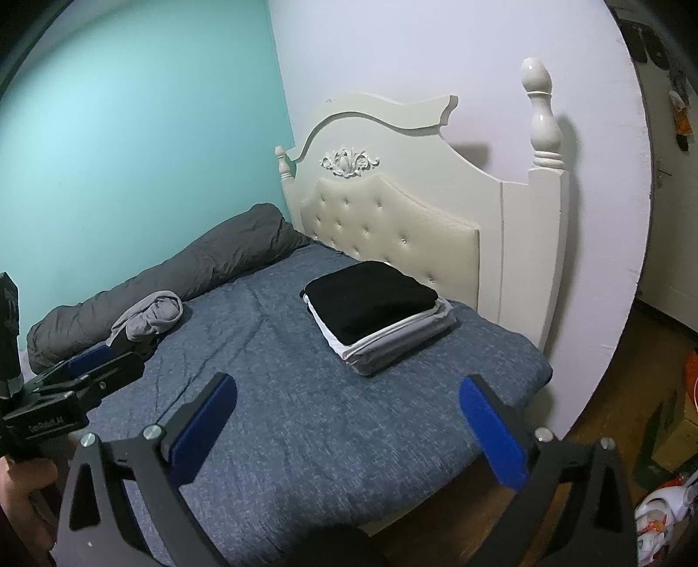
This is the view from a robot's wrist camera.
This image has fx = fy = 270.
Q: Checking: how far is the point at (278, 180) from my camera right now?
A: ~147.2 cm
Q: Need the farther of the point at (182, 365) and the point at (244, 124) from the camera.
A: the point at (244, 124)
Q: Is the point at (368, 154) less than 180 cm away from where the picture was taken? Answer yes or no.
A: yes
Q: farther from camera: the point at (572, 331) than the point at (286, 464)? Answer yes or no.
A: yes
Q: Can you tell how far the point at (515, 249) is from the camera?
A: ~47.7 cm
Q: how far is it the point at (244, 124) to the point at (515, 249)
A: ~151.8 cm
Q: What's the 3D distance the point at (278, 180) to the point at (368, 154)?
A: ~91.2 cm
